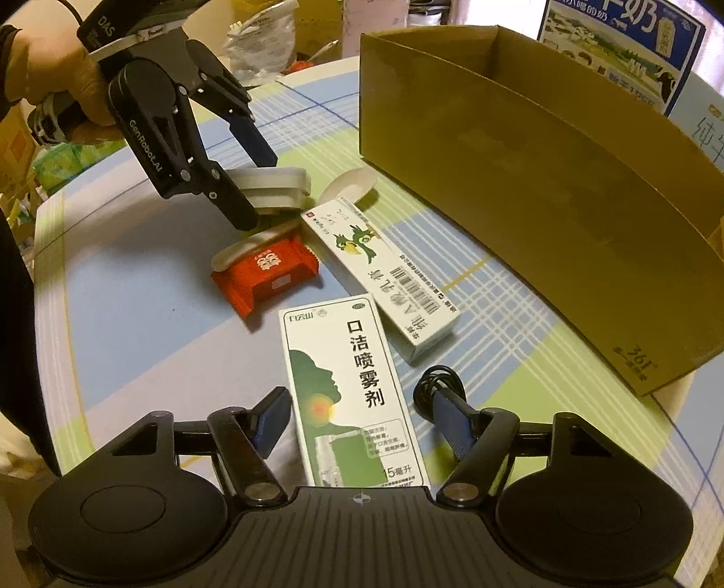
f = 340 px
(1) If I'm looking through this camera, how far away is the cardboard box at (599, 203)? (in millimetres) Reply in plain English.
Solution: From the lens, the cardboard box at (599, 203) is about 147 millimetres away.
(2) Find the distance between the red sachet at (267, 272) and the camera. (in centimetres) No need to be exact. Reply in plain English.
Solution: Looking through the camera, the red sachet at (267, 272) is about 21 centimetres away.
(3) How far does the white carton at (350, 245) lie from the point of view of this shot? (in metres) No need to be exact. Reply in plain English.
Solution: The distance between the lens and the white carton at (350, 245) is 0.22 metres.
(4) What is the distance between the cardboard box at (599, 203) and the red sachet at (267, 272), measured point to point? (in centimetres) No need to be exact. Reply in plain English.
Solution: The cardboard box at (599, 203) and the red sachet at (267, 272) sit about 20 centimetres from each other.
